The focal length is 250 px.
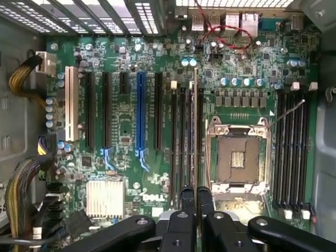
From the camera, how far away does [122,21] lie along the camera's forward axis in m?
0.25

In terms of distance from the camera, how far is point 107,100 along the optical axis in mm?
294

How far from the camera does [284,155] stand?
292 millimetres

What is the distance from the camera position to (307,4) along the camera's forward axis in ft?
0.73

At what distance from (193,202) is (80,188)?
219mm

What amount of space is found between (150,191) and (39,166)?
5.03 inches

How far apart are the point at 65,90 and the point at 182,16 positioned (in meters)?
0.16

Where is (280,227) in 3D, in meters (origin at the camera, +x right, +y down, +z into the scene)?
(0.044, 0.040, 0.096)

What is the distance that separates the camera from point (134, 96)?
0.30 metres

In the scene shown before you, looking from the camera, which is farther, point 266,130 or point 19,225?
point 266,130

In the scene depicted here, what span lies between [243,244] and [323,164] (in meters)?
0.24

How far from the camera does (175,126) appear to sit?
0.967 ft

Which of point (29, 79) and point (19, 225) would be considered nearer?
point (19, 225)

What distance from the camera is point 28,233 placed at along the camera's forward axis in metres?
0.24

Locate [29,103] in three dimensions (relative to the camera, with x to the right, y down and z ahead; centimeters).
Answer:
(-15.5, -2.6, 27.9)

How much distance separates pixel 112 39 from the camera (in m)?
0.29
